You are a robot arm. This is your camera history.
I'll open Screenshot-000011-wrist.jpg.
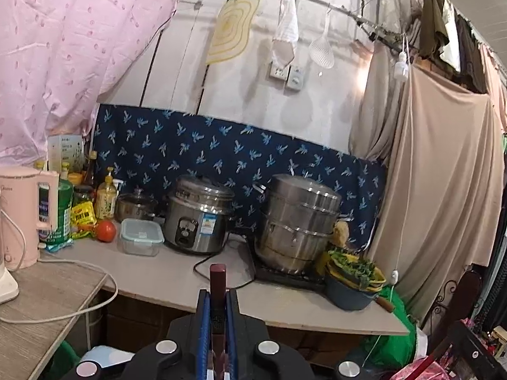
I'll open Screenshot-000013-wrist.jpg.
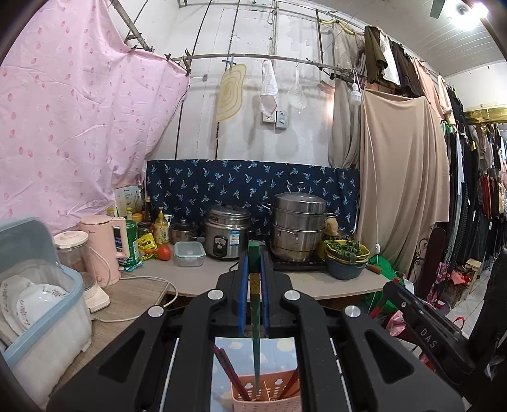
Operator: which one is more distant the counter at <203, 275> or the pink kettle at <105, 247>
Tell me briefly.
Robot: The counter is the more distant one.
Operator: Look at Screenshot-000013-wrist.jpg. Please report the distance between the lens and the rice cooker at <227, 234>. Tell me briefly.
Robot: It's about 94.2 cm away.
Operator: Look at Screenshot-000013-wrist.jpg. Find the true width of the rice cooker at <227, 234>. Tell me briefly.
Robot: Something like 22.1 cm.
